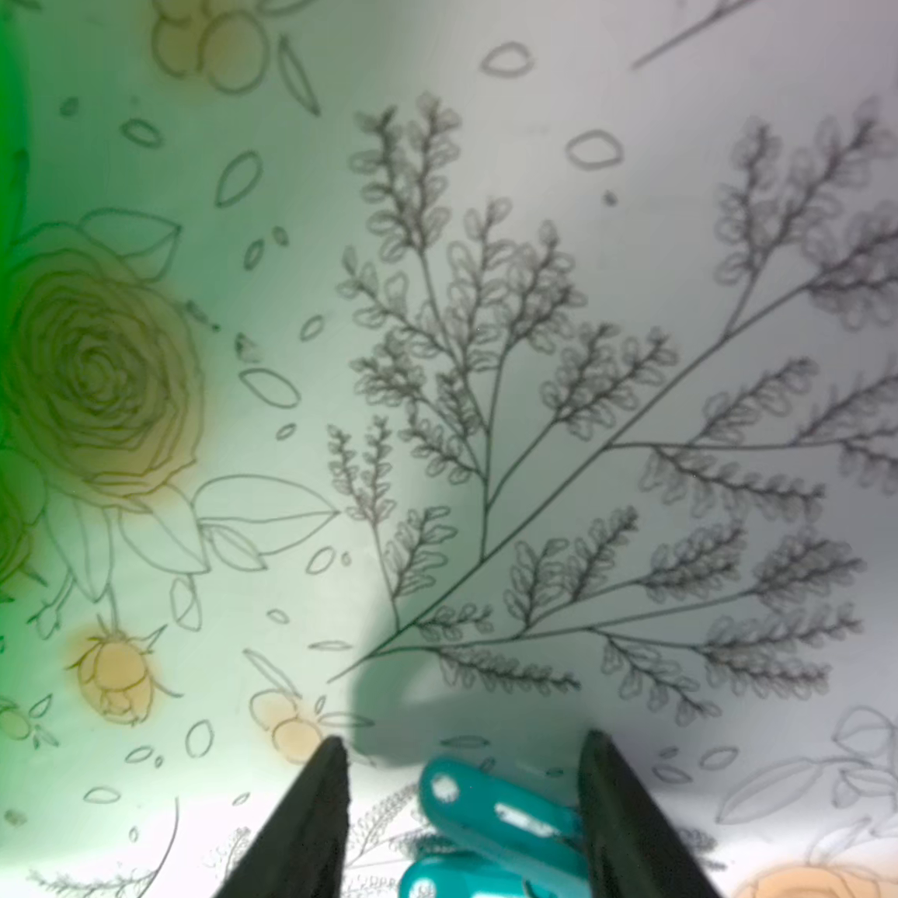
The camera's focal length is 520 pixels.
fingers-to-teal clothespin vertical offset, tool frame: down by 2.3 cm
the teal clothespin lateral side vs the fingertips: right
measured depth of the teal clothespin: 10.0 cm
